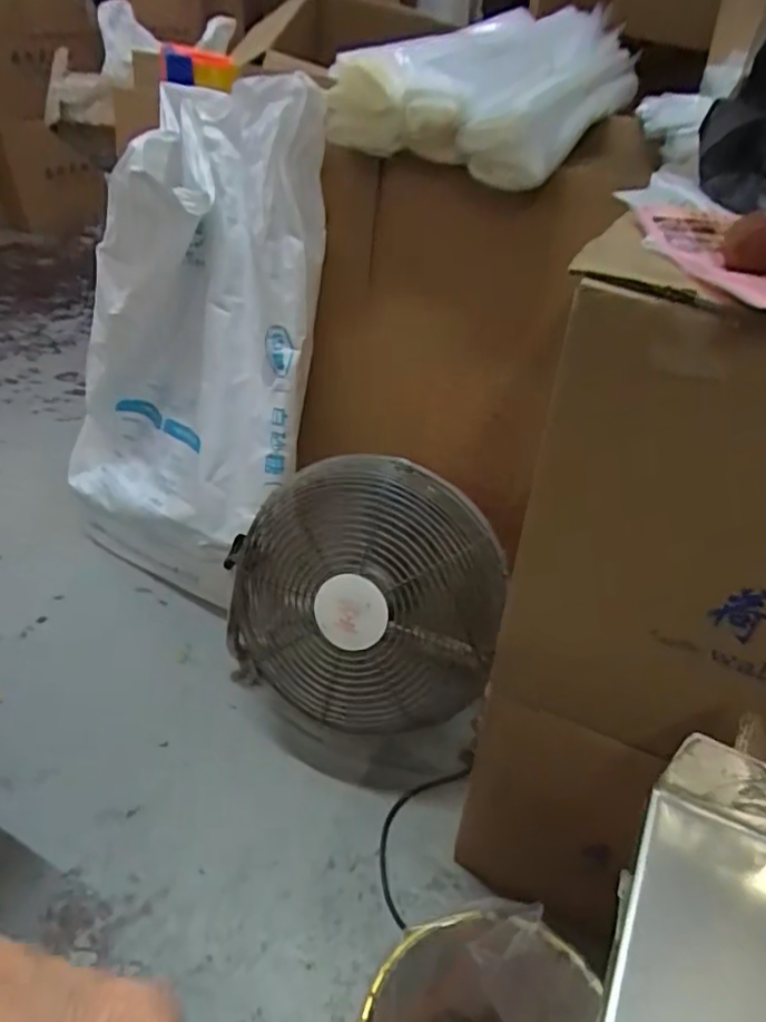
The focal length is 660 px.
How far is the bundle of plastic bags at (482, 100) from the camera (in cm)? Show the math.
Edges: (326, 106), (636, 94)
True span ≈ 40.5 cm
Span in pixels = √((636 − 326)² + (106 − 94)²) = 310 px
Distance from the camera = focal length × true span ÷ span in pixels = 660 × 40.5 ÷ 310 = 86.2 cm
